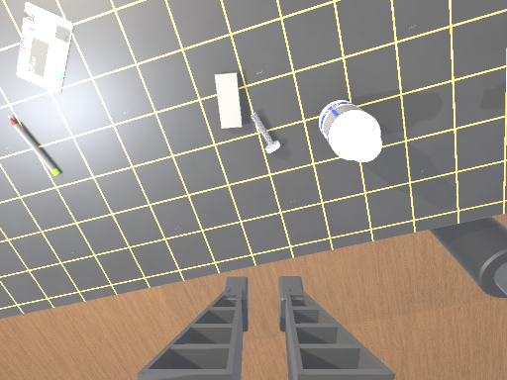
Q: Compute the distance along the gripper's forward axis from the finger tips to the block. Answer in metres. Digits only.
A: 0.274
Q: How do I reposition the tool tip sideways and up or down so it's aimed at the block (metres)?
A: left: 0.038; up: 0.051
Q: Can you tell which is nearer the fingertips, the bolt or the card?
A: bolt
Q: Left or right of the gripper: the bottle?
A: right
